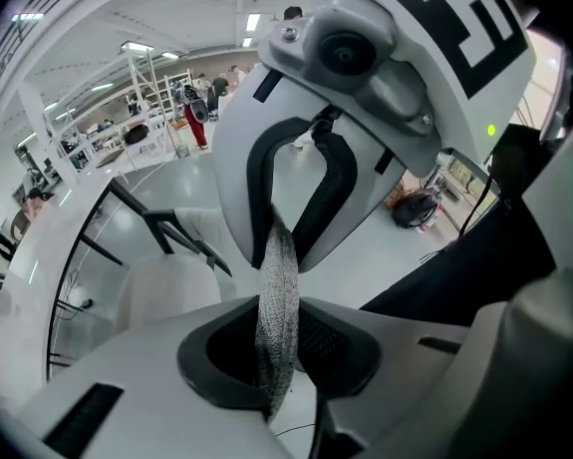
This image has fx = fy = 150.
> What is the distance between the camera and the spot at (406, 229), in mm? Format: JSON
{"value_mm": 1195}
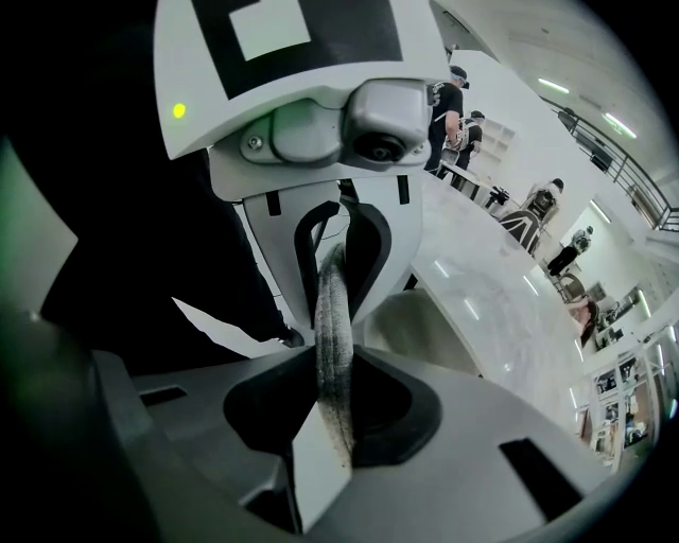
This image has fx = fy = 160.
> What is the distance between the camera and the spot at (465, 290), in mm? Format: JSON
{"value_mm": 216}
